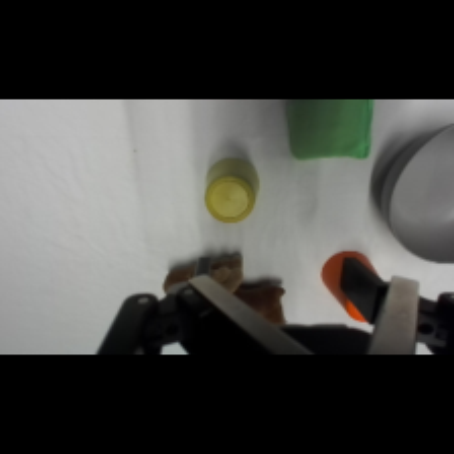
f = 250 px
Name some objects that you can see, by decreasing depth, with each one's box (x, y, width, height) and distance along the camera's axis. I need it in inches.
- brown object: [164, 255, 122, 69], 14.8 in
- gray bowl: [381, 126, 73, 137], 13.4 in
- green block: [288, 99, 85, 61], 11.2 in
- yellow cylinder: [205, 158, 54, 65], 10.5 in

